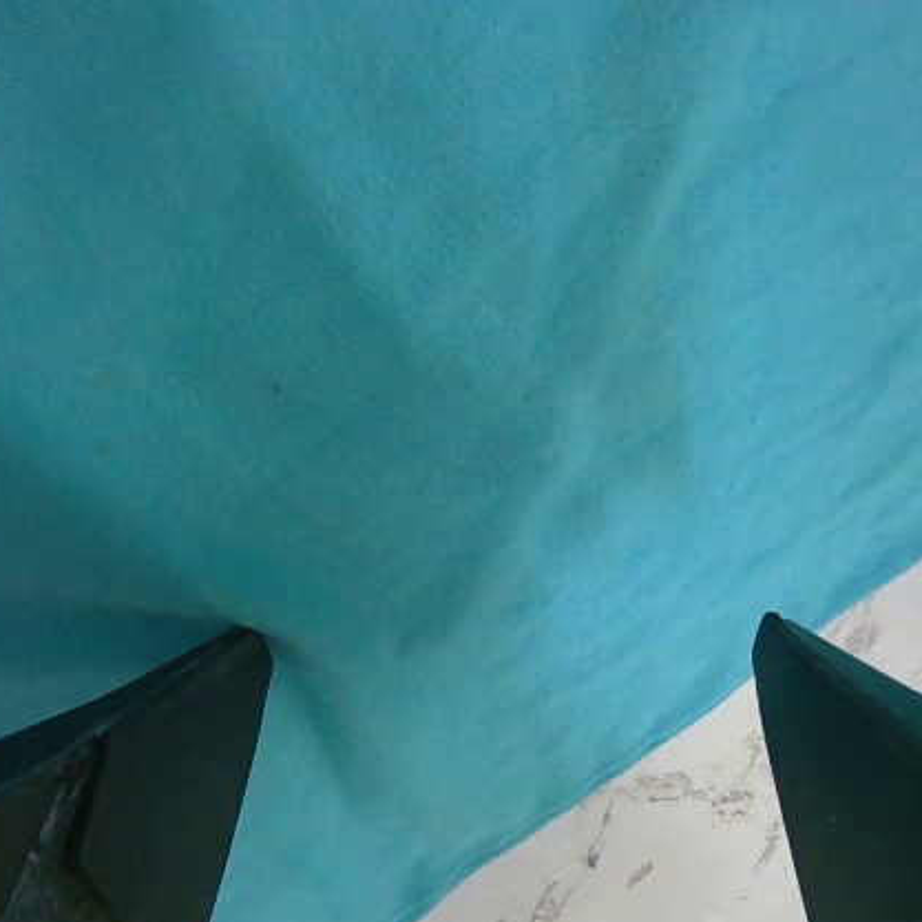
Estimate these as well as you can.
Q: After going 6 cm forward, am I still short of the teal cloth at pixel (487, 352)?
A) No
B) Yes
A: A
